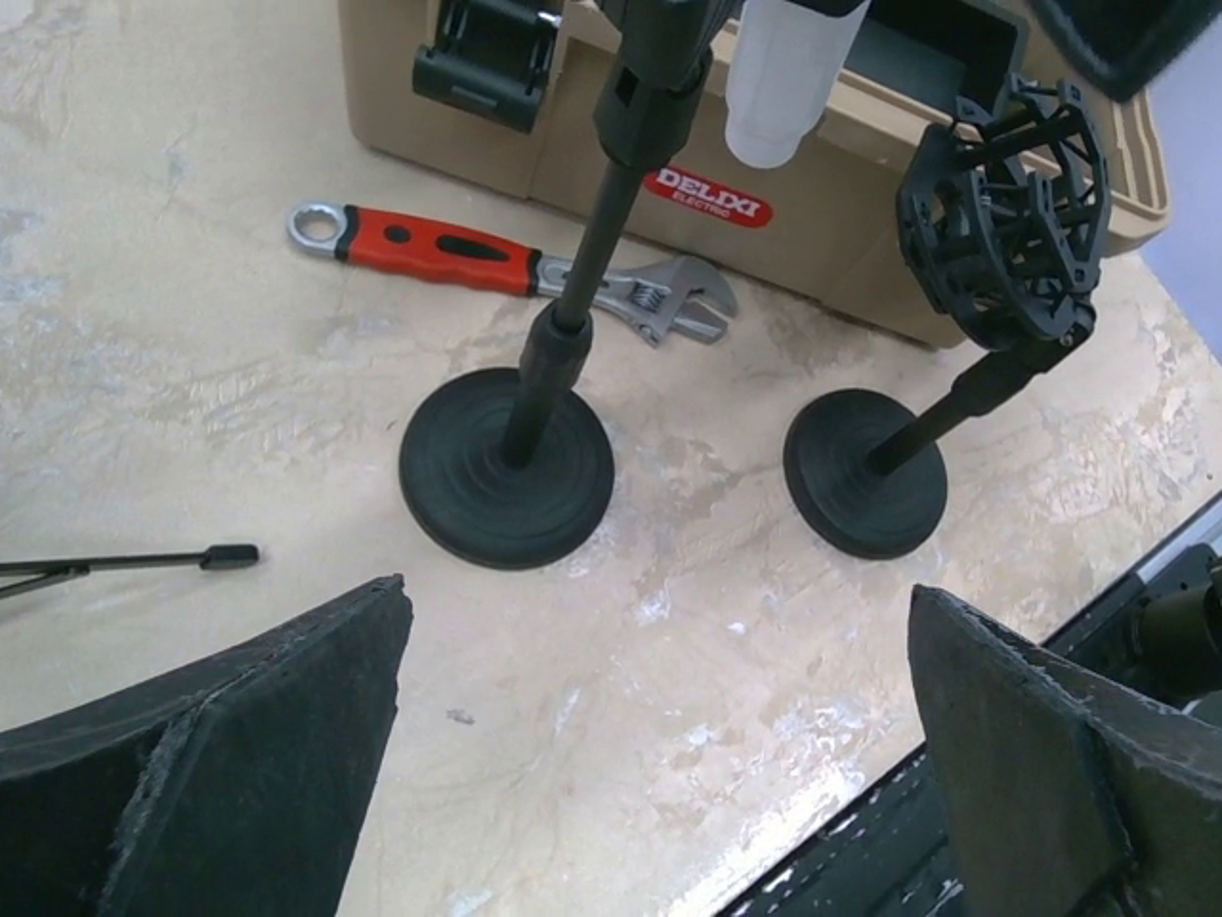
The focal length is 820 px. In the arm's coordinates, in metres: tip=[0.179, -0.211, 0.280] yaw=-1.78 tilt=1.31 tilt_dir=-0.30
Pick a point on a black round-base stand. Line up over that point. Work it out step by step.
Black round-base stand: at (873, 511)
Spot straight below the gripper: (487, 761)
Error right in the image ≈ 0.206 m
Error up in the image ≈ 0.147 m
Image right, in the arm's axes = (cos(yaw), sin(yaw)) = (cos(-1.78), sin(-1.78)) = (-0.208, -0.978)
Image up, in the arm's axes = (-sin(yaw), cos(yaw)) = (0.978, -0.208)
Move = error right * image right + error up * image up = 0.206 * (-0.208, -0.978) + 0.147 * (0.978, -0.208) = (0.101, -0.232) m
New position = tip + move = (0.179, -0.211) + (0.101, -0.232) = (0.280, -0.443) m
Length of the move = sqrt(0.101^2 + (-0.232)^2) = 0.253 m
Already lined up (within 0.02 m)? 0.253 >= 0.02, so no
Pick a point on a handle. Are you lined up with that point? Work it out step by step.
Handle: at (440, 253)
Spot straight below the gripper: (487, 761)
Error right in the image ≈ -0.058 m
Error up in the image ≈ 0.260 m
Image right, in the arm's axes = (cos(yaw), sin(yaw)) = (cos(-1.78), sin(-1.78)) = (-0.208, -0.978)
Image up, in the arm's axes = (-sin(yaw), cos(yaw)) = (0.978, -0.208)
Move = error right * image right + error up * image up = -0.058 * (-0.208, -0.978) + 0.260 * (0.978, -0.208) = (0.266, 0.003) m
New position = tip + move = (0.179, -0.211) + (0.266, 0.003) = (0.445, -0.208) m
Length of the move = sqrt(0.266^2 + 0.003^2) = 0.266 m
Lined up (within 0.02 m)? 0.266 >= 0.02, so no
